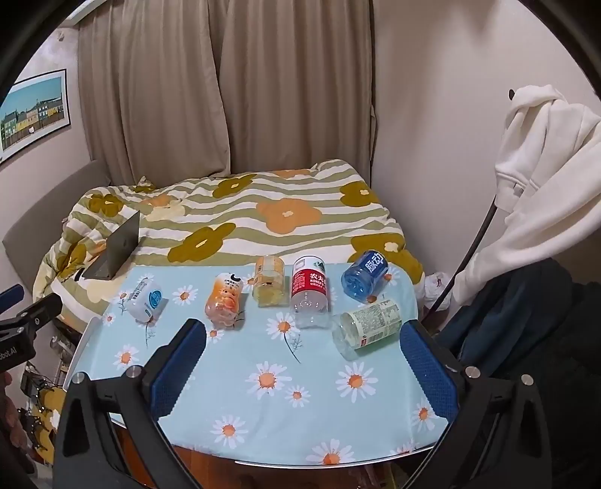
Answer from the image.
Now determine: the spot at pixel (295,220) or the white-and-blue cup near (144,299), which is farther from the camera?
The spot at pixel (295,220).

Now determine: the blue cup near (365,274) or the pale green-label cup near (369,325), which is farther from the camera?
The blue cup.

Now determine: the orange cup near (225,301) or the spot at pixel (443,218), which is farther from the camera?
The spot at pixel (443,218).

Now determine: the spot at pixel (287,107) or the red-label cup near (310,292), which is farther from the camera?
The spot at pixel (287,107).

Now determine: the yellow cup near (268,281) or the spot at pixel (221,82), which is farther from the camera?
The spot at pixel (221,82).

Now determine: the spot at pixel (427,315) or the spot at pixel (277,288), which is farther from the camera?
The spot at pixel (427,315).

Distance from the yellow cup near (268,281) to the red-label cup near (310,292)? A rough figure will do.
76 mm.

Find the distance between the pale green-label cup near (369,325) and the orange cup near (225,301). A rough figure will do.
236 mm.

